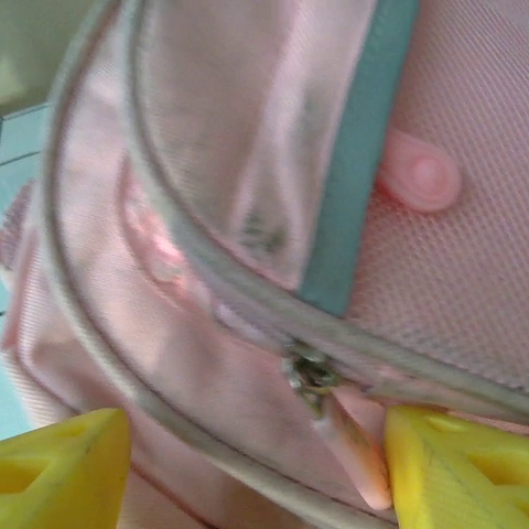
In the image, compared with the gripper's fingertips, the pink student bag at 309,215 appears higher.
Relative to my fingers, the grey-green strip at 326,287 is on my right.
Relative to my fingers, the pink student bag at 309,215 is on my right.
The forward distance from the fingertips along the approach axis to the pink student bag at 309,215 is 0.010 m.
